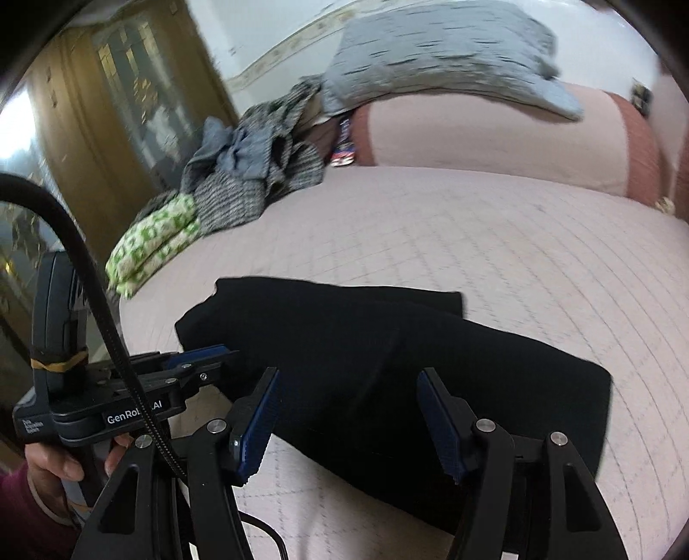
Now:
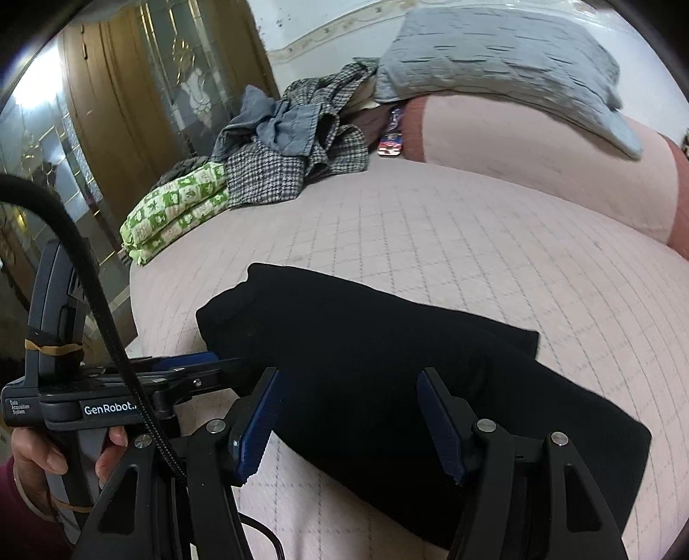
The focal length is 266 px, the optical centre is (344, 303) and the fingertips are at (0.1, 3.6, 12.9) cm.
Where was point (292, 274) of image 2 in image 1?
[253, 282]
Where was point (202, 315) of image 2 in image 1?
[180, 328]
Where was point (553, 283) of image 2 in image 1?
[490, 251]
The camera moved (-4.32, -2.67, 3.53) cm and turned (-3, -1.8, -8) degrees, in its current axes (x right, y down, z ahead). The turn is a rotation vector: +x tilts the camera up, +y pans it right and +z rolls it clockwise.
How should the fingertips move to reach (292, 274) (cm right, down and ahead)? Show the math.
In image 1: (253, 282)
Lens distortion: too large to triangulate
Depth by eye ~ 26.3 cm
Right of the camera ~ -5.3 cm
Down from the camera ~ -2.9 cm
Offset = (right, down, depth) - fingertips = (-5.3, -2.9, 26.3) - (0.1, 3.6, 12.9) = (-5.4, -6.5, 13.4) cm
Between the fingers? no
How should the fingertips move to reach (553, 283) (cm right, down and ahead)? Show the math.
In image 1: (490, 251)
Lens distortion: too large to triangulate
Depth by eye ~ 22.1 cm
Right of the camera ~ 22.5 cm
Down from the camera ~ -2.2 cm
Offset = (right, down, depth) - fingertips = (22.5, -2.2, 22.1) - (0.1, 3.6, 12.9) = (22.4, -5.8, 9.2) cm
Between the fingers? no
